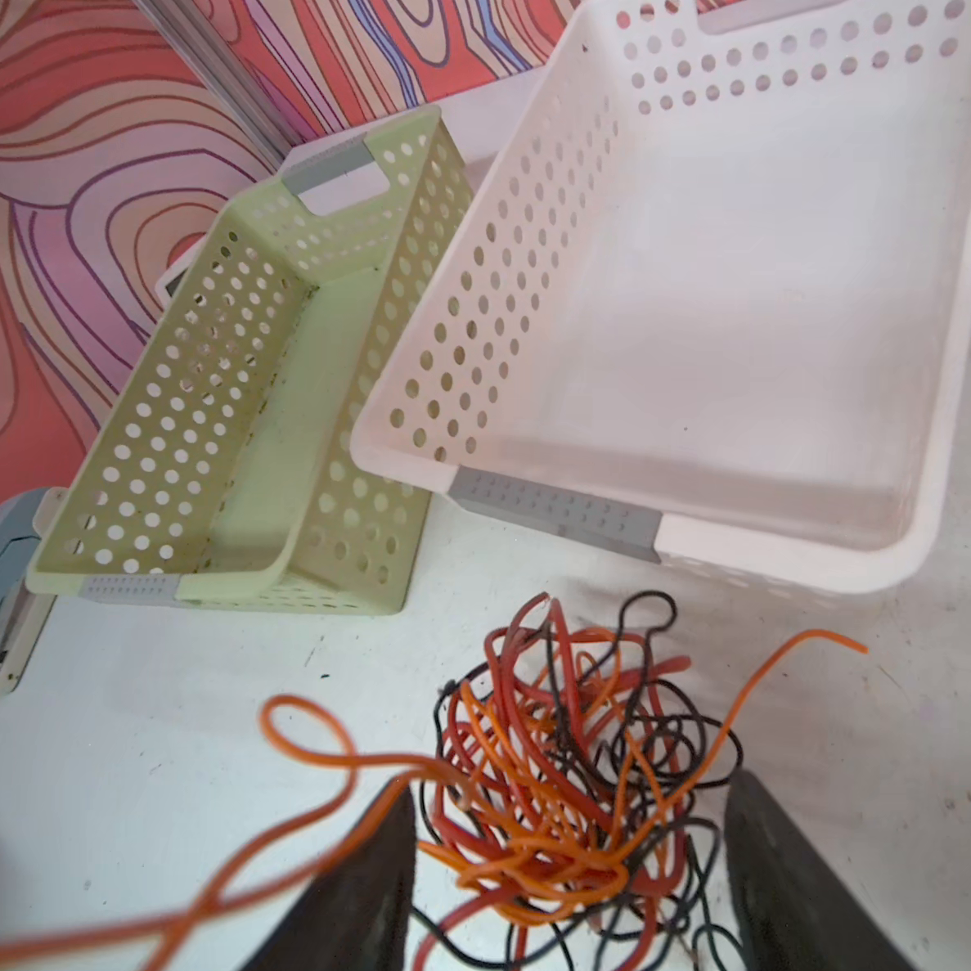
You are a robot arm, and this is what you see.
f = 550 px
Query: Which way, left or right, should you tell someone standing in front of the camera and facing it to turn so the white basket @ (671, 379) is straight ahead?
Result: left
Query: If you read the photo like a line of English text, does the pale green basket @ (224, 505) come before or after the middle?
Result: before
